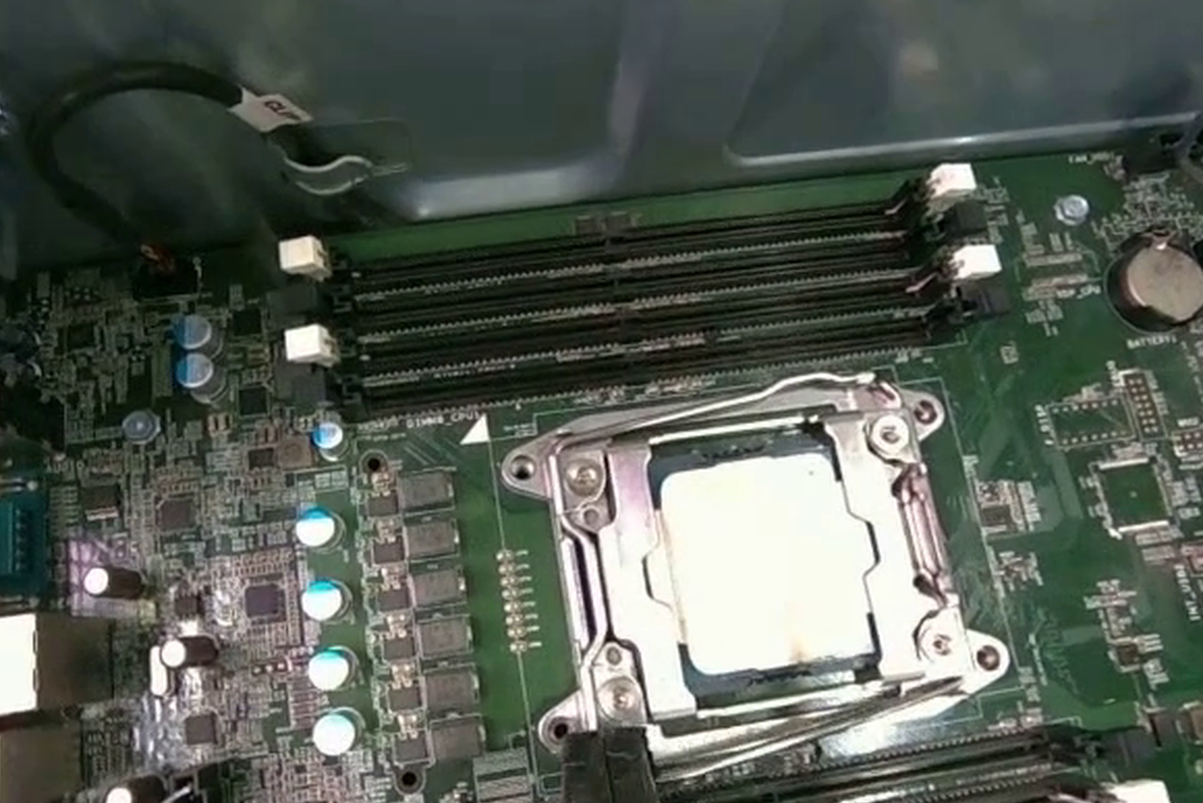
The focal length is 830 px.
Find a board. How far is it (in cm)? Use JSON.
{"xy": [206, 540], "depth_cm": 17.8}
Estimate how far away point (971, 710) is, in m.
0.177
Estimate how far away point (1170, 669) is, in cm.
18.2
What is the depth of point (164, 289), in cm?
19.0
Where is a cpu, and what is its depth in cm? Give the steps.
Position in the image: (762, 563)
Edge pixels: (751, 459), (790, 665)
Size in pixels = √((790 − 751)² + (665 − 459)²) = 210 px
Real size ≈ 4.4 cm
Distance = focal length × real size ÷ size in pixels = 830 × 4.4 ÷ 210 = 17.4 cm
